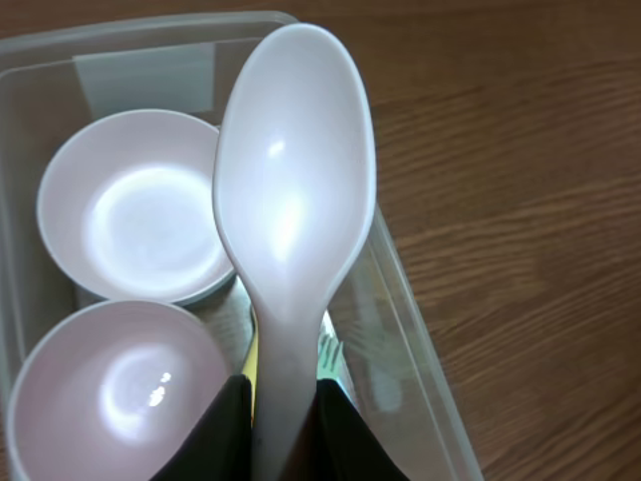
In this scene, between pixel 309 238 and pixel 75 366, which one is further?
pixel 75 366

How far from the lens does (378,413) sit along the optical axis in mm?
294

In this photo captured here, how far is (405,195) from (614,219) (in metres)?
0.20

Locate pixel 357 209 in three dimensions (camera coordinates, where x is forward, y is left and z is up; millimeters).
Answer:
(91, -7, 6)

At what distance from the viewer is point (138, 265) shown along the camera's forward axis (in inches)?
9.99

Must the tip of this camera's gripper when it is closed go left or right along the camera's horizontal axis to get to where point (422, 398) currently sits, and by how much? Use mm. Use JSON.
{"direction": "right", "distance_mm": 78}

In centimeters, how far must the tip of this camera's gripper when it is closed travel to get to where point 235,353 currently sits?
19.6

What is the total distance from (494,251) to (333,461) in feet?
1.08

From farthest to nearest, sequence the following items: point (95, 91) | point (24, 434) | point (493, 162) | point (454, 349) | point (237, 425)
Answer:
point (493, 162), point (454, 349), point (95, 91), point (24, 434), point (237, 425)

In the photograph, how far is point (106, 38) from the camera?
227 millimetres

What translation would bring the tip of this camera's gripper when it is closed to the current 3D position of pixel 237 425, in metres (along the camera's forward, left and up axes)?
(-0.024, 0.006, 0.003)

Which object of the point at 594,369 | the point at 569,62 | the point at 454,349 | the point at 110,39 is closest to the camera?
the point at 110,39

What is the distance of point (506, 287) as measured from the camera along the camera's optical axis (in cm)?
35.2

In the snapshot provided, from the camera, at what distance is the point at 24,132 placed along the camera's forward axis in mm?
240

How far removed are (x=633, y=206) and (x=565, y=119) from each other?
9.9cm

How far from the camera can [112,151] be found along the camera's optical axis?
0.24 metres

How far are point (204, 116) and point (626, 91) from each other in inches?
16.79

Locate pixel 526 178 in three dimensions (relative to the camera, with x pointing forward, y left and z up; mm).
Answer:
(393, -180, 54)

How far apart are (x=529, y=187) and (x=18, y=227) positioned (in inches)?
15.05

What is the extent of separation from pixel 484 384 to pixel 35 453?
283mm

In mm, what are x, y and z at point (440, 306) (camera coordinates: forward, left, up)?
(332, -89, -50)

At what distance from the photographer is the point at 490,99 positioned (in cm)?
41.3

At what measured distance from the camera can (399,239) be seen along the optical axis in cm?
34.1

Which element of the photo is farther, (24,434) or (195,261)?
(195,261)

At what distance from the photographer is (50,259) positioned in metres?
0.24

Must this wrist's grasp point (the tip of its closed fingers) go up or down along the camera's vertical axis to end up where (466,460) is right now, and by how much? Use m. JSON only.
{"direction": "down", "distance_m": 0.110}

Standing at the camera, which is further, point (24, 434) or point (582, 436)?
point (582, 436)
